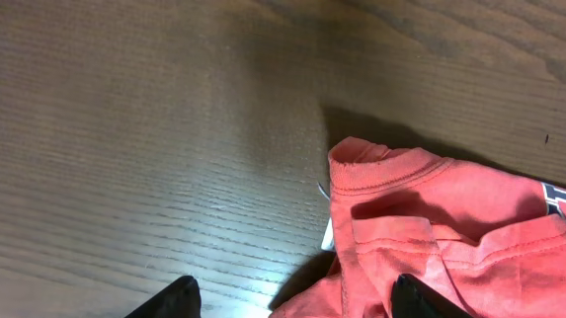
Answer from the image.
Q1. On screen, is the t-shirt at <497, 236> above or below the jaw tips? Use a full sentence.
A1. The t-shirt at <497, 236> appears above the jaw tips in the photo.

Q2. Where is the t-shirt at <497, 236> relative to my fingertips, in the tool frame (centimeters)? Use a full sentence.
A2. The TCP reaches the t-shirt at <497, 236> after a tool-frame translation of 12.2 cm to the right, 4.4 cm down and 8.7 cm forward.

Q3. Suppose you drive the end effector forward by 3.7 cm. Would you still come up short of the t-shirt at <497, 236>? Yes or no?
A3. Yes

